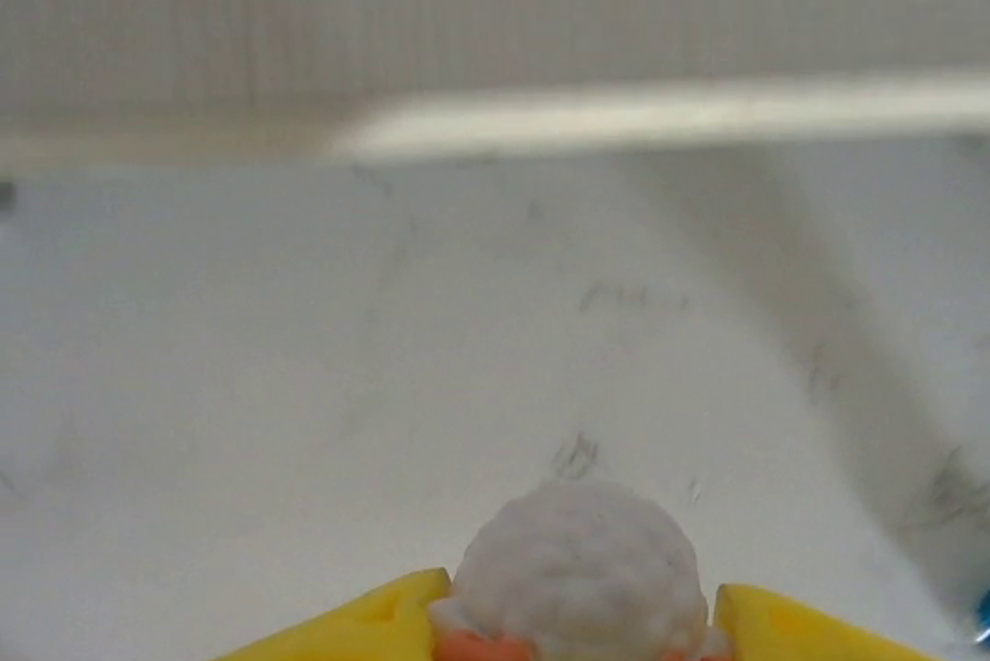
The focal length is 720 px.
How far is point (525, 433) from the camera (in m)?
0.157
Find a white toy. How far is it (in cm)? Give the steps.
Pixel: (576, 551)
Edge pixels: (436, 638), (698, 586)
Span in pixels = √((698 - 436)² + (638 - 586)²) = 267 px
Physical span ≈ 3.0 cm
Distance = focal length × physical span / span in pixels = 720 × 3.0 / 267 = 8.1 cm
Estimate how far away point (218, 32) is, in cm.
9.2
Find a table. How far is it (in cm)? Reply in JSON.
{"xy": [276, 369], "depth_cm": 15.5}
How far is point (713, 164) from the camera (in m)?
0.162
